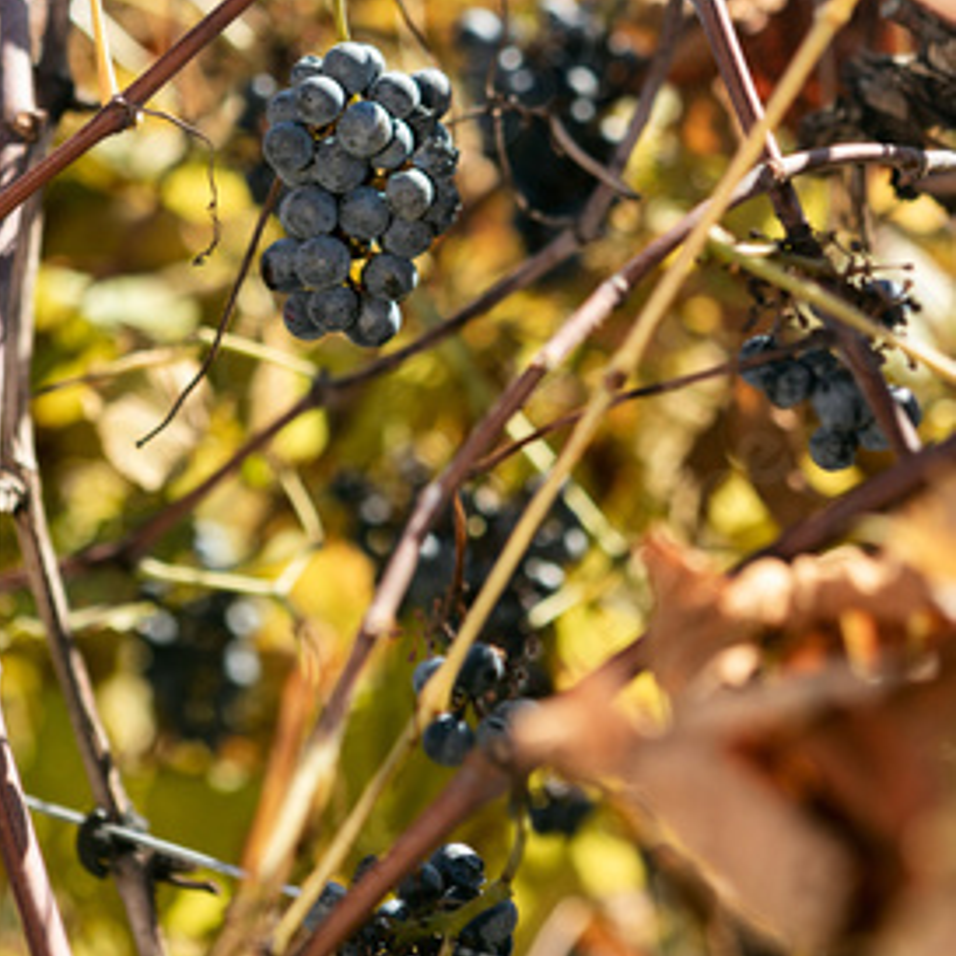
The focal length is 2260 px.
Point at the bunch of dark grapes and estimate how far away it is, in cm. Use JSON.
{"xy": [355, 190], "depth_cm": 69.0}
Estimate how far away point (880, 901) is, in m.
0.494
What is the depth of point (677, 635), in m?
0.537
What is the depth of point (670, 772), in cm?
48.0
